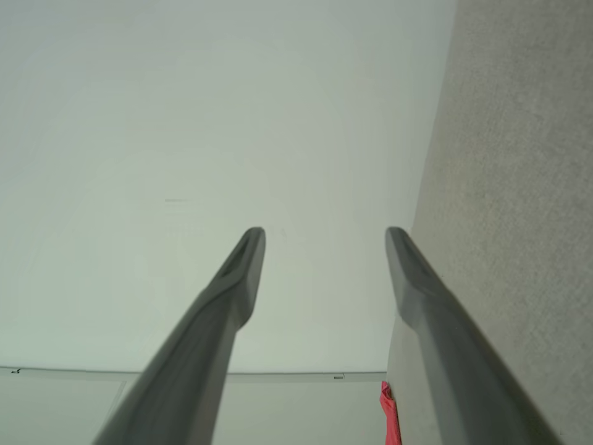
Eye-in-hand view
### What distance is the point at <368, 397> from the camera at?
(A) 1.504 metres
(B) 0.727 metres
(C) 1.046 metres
(C)

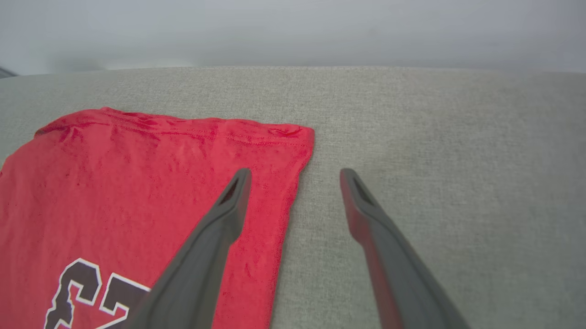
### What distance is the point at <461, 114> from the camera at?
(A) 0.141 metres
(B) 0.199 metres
(B)

